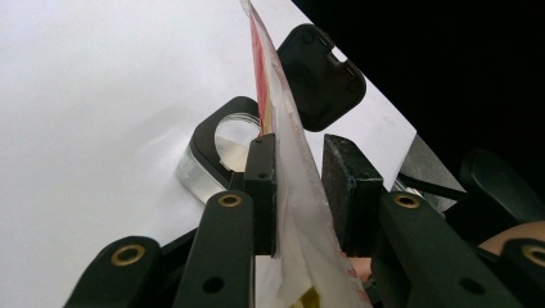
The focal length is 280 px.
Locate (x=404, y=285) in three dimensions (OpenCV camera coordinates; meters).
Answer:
(0.031, 0.031, 0.066)

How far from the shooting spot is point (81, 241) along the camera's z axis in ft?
0.724

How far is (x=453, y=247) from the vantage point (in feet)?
0.190

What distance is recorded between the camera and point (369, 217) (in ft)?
0.264

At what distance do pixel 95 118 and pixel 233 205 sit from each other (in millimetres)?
246

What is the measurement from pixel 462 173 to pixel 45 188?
0.459 meters

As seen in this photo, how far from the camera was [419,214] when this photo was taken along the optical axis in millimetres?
68

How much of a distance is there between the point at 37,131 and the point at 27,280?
11.8 cm

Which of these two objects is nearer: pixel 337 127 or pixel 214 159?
pixel 214 159

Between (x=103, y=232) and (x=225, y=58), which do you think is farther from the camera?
(x=225, y=58)

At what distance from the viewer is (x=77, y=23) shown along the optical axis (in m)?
0.283

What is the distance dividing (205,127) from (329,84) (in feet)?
0.330

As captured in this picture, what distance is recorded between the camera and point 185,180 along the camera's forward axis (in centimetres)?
25.6

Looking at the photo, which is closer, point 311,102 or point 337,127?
point 311,102

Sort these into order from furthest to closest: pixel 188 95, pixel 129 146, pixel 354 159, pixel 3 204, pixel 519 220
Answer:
pixel 519 220, pixel 188 95, pixel 129 146, pixel 3 204, pixel 354 159

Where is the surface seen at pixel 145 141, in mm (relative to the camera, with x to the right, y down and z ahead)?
(-124, -12, 273)

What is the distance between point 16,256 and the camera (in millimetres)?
201

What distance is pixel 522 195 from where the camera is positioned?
38.2cm

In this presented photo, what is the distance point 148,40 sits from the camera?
31.5cm

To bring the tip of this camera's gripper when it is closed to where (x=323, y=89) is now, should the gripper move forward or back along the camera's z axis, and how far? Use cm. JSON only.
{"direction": "forward", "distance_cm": 10.3}

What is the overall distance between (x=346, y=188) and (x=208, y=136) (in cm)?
15.2

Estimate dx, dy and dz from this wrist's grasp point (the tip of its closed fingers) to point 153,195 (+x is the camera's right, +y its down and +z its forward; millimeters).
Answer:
(-120, 37, 146)

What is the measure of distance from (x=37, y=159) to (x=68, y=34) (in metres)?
0.134

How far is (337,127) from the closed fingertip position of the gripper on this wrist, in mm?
306

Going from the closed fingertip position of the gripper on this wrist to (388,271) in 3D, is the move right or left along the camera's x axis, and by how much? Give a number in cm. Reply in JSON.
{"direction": "right", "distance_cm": 2.0}

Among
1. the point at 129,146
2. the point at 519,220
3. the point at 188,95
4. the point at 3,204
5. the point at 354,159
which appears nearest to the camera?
the point at 354,159

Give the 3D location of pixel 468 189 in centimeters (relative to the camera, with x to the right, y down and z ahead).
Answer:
(26.0, 4.7, 36.7)
